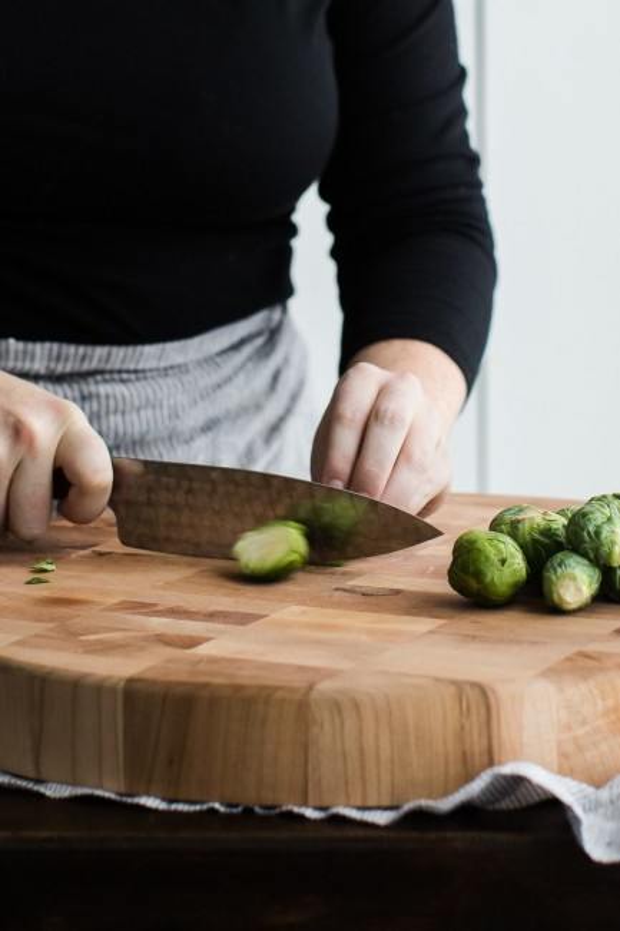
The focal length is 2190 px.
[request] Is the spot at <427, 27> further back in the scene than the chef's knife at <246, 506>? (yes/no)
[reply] yes
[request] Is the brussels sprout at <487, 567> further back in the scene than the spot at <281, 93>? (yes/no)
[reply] no
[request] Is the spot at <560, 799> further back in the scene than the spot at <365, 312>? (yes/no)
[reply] no
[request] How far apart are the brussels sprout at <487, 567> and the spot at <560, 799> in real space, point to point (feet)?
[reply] 0.6 ft
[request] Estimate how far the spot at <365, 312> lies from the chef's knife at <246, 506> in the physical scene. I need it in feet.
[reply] 1.1 ft
